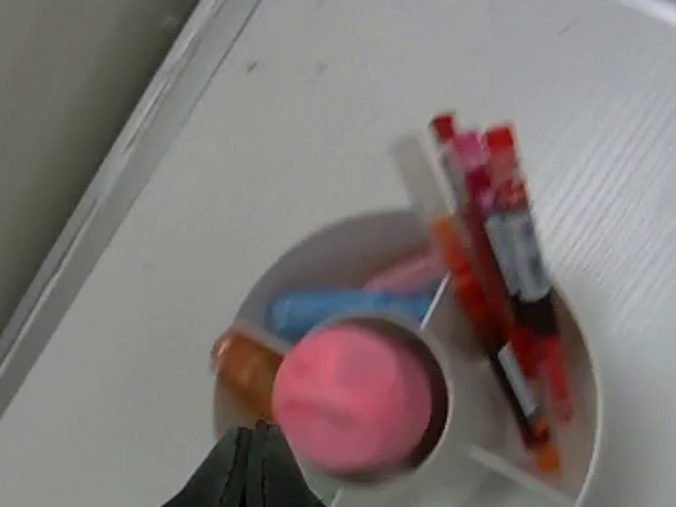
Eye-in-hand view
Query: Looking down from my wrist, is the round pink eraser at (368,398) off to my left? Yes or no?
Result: no
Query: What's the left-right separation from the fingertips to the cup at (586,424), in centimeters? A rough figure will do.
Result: right: 11cm
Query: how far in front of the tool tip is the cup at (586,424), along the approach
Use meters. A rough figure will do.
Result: about 0.06m
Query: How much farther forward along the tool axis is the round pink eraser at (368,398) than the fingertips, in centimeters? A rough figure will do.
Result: about 4cm
